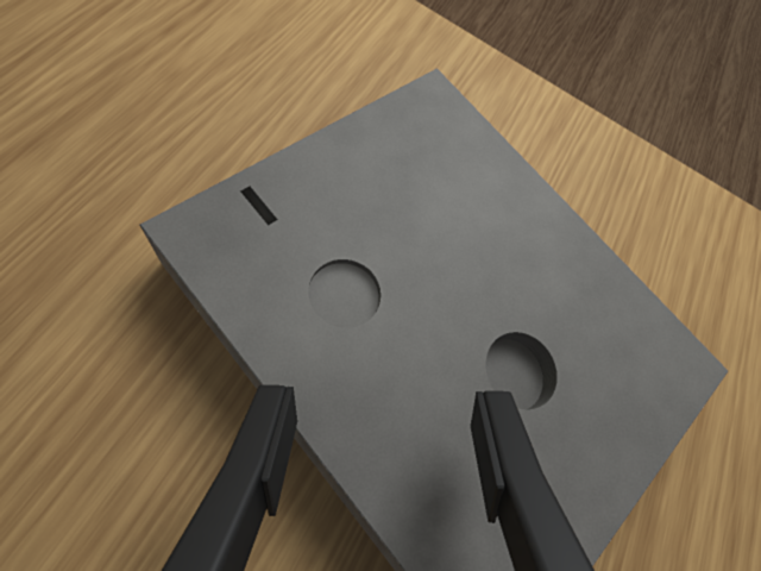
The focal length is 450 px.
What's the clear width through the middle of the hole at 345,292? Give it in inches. 1.2 in
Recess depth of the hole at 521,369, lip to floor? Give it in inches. 0.4 in
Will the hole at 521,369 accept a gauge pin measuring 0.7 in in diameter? Yes
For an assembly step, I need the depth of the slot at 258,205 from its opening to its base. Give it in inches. 0.3 in
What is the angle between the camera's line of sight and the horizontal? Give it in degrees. 65°
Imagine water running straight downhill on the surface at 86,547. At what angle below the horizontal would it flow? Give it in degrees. 0°
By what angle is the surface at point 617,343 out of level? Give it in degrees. 0°
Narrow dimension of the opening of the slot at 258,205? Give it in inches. 0.2 in
